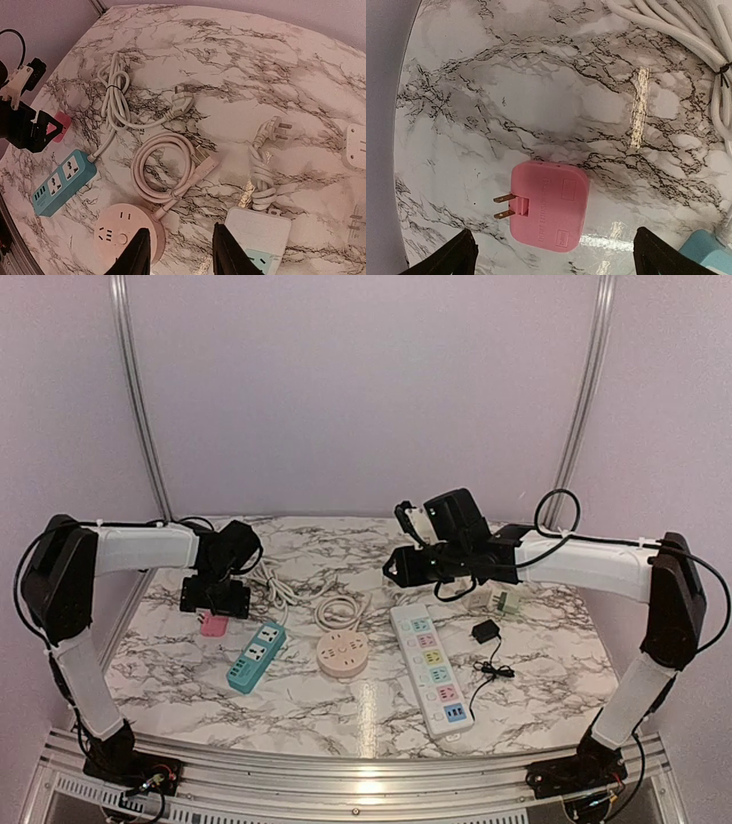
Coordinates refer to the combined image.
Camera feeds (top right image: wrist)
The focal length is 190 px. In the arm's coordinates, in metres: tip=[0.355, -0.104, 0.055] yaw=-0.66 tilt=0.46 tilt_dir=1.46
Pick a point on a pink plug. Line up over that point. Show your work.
Pink plug: pixel (546, 207)
Where the gripper would land: (566, 218)
Error right in the image ≈ -0.013 m
Error up in the image ≈ 0.007 m
Image right, in the arm's axes = (cos(yaw), sin(yaw)) = (cos(-0.66), sin(-0.66)) = (0.790, -0.613)
Image up, in the arm's axes = (-sin(yaw), cos(yaw)) = (0.613, 0.790)
Move = error right · image right + error up · image up = -0.013 · (0.790, -0.613) + 0.007 · (0.613, 0.790) = (-0.006, 0.013) m
New position = tip + move = (0.355, -0.104) + (-0.006, 0.013) = (0.349, -0.091) m
Length of the move = √((-0.006)² + 0.013²) = 0.014 m
Lined up already (within 0.02 m)? 0.014 < 0.02, so yes
